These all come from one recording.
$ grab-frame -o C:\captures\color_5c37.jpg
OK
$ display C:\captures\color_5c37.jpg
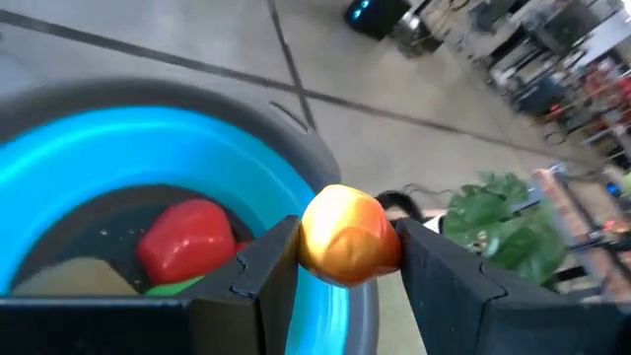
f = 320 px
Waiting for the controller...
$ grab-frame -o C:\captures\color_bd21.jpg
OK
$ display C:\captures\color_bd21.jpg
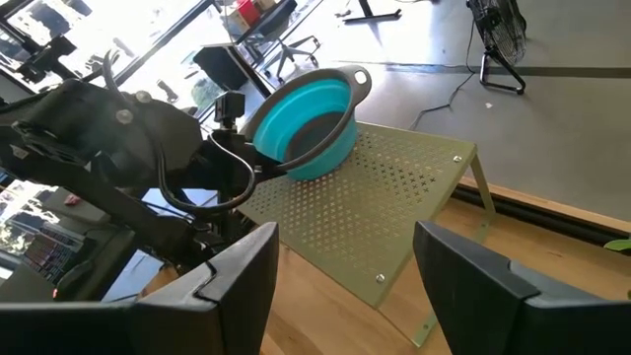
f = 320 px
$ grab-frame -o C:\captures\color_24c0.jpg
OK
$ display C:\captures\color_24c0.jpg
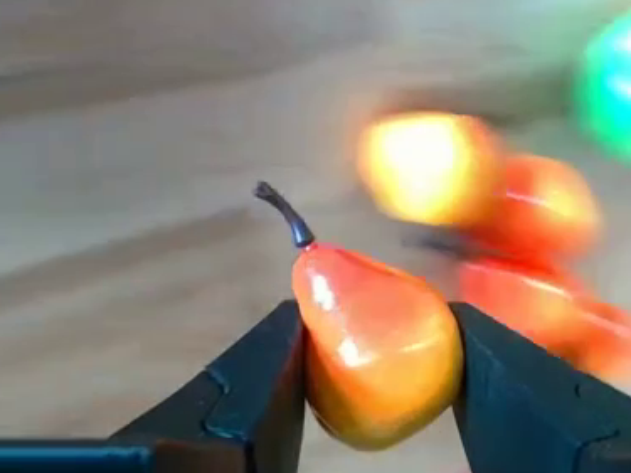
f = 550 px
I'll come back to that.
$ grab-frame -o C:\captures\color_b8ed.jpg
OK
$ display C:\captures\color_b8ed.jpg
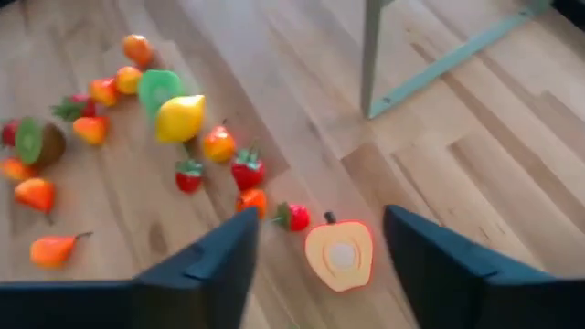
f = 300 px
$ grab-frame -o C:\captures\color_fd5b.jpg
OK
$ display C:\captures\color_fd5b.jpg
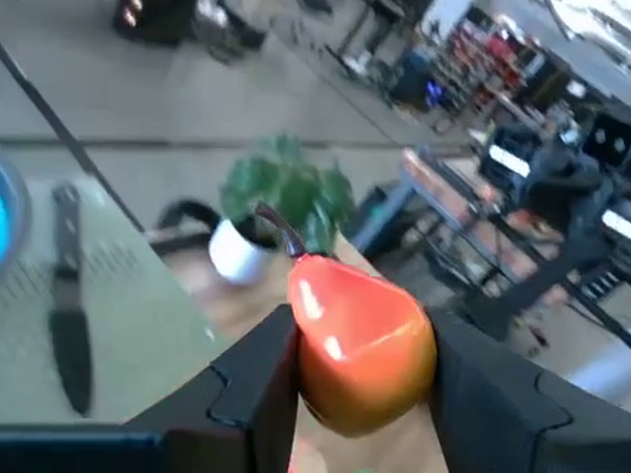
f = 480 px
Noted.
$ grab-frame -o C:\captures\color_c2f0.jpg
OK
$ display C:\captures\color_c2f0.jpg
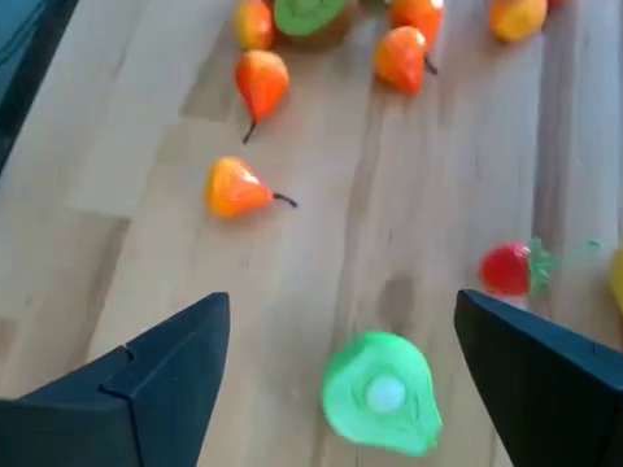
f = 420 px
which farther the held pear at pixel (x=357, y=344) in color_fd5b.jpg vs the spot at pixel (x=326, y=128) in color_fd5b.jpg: the spot at pixel (x=326, y=128) in color_fd5b.jpg
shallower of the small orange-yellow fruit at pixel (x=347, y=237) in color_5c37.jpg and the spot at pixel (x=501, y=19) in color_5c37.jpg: the small orange-yellow fruit at pixel (x=347, y=237) in color_5c37.jpg
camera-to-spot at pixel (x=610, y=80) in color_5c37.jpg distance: 15 ft
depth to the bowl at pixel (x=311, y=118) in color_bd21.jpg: 2 ft
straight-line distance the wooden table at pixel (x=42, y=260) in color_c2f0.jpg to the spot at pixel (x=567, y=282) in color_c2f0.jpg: 1 ft
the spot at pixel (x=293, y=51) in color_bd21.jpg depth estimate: 11 ft
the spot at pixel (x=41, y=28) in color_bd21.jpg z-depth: 9 ft
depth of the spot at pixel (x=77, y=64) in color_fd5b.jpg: 10 ft
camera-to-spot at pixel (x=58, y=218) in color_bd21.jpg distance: 4 ft
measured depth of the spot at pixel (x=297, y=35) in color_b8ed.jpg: 1 ft
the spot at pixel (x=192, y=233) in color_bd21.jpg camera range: 2 ft
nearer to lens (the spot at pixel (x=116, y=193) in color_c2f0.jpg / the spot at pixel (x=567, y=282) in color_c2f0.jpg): the spot at pixel (x=567, y=282) in color_c2f0.jpg
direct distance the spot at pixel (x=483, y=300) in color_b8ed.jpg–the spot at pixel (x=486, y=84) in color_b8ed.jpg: 1 ft
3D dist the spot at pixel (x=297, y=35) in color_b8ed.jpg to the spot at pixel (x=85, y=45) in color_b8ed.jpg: 1 ft
